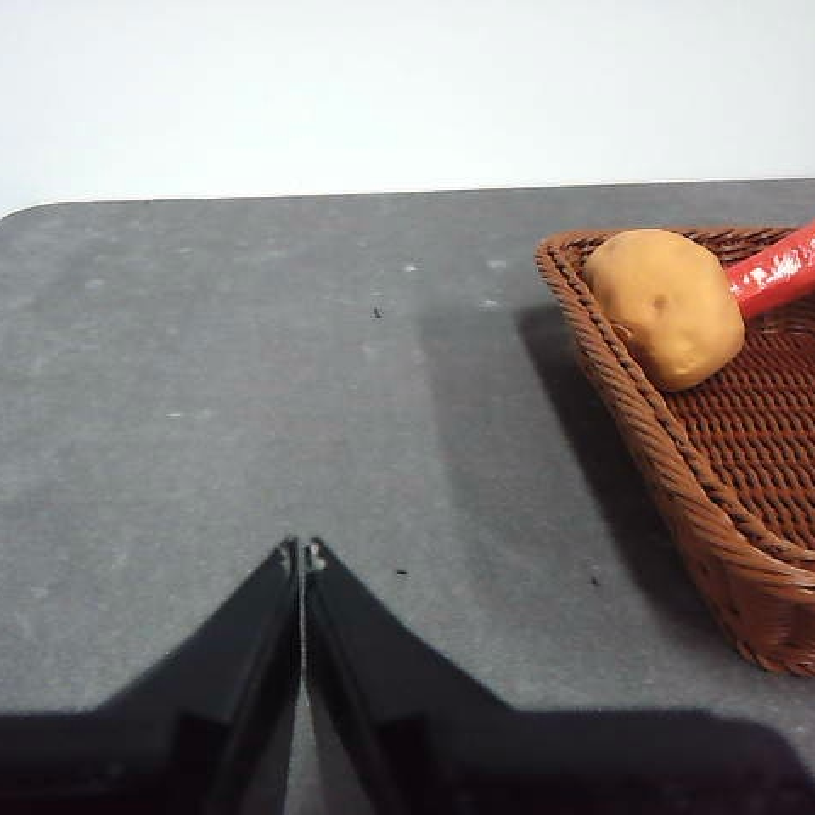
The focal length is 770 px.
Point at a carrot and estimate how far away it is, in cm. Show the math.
Location: (785, 265)
Edge pixels: (776, 241), (800, 294)
Span in the image = sqrt((800 - 776)^2 + (294 - 241)^2) = 58 px
True span ≈ 3.0 cm
Depth = focal length * true span / span in the image = 770 * 3.0 / 58 = 39.8 cm
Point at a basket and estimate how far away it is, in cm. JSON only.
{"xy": [696, 476], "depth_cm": 24.6}
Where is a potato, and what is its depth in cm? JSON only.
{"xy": [664, 308], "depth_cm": 35.9}
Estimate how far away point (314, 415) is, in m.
0.398
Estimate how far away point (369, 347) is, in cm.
46.1
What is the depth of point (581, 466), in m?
0.353
